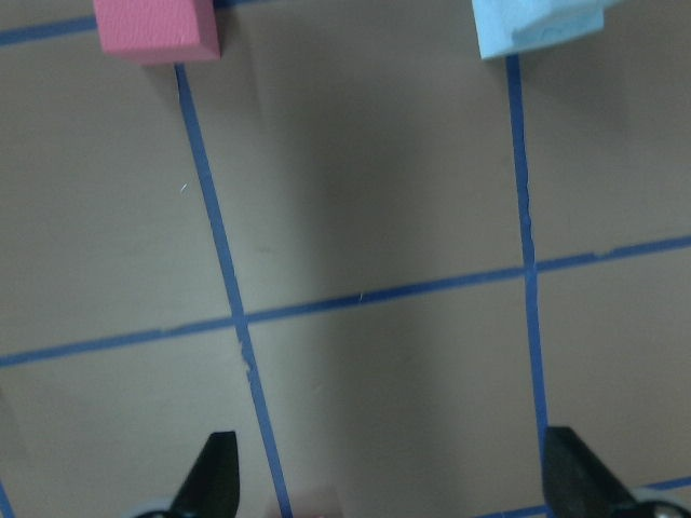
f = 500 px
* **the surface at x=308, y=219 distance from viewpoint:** 39 cm
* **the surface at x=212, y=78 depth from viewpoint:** 36 cm
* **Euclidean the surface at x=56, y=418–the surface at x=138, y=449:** 7 cm
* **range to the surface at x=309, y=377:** 42 cm
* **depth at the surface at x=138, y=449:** 43 cm
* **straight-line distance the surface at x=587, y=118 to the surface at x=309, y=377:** 30 cm
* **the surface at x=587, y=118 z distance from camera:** 38 cm
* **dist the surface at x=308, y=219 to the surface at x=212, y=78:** 12 cm
